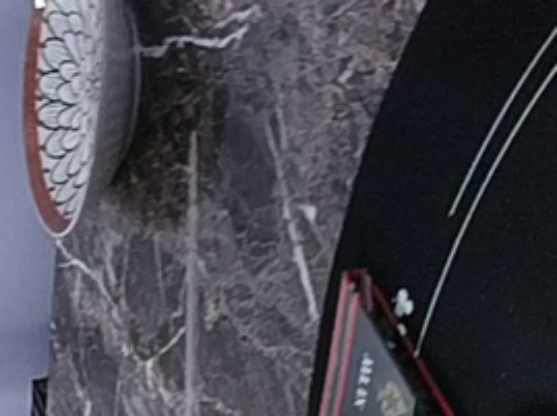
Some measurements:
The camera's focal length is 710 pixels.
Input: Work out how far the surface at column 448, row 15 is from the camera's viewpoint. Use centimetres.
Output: 20.3
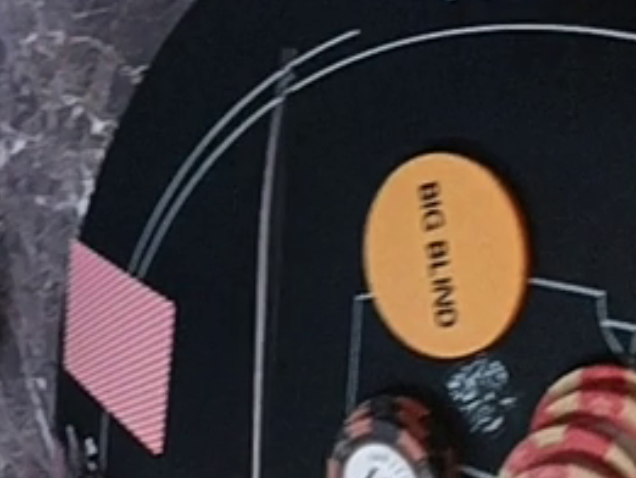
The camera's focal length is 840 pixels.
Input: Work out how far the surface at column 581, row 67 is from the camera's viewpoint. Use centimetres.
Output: 16.8
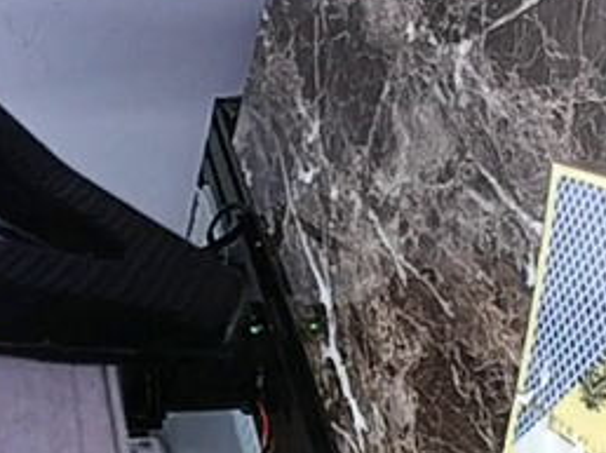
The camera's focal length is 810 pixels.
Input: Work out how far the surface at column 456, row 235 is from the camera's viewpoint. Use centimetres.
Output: 30.1
